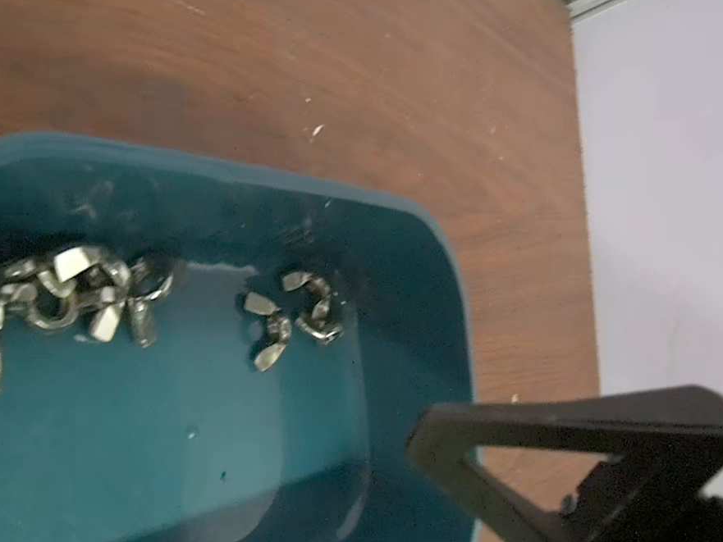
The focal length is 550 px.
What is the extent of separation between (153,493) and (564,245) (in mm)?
532

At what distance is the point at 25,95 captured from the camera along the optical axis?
0.608 feet

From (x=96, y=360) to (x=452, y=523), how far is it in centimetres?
18.2

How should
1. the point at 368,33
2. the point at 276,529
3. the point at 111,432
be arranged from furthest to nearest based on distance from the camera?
the point at 368,33
the point at 276,529
the point at 111,432

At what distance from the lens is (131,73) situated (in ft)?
0.741

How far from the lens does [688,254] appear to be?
2.195 ft

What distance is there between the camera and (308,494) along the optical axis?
0.266m

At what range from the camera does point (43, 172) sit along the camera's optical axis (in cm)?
12.9

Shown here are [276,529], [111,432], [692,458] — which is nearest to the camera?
[692,458]

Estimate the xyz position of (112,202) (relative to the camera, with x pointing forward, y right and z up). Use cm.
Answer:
(16.2, -7.7, 2.0)

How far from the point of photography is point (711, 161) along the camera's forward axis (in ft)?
2.199

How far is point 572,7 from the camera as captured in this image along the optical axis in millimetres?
738

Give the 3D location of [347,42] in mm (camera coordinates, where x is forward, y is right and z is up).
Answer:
(361, -14, 125)

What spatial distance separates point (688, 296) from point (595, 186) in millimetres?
144

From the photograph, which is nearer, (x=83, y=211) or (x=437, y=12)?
(x=83, y=211)

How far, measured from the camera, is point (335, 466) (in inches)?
11.22

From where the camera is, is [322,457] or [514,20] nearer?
[322,457]

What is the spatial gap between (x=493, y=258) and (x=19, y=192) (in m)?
0.411

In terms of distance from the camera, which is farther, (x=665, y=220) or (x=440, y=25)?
(x=665, y=220)

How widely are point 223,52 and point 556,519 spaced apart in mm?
230

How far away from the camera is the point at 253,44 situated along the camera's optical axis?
29.0 cm

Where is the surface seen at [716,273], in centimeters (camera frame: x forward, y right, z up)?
(65.6, 34.1, -1.0)
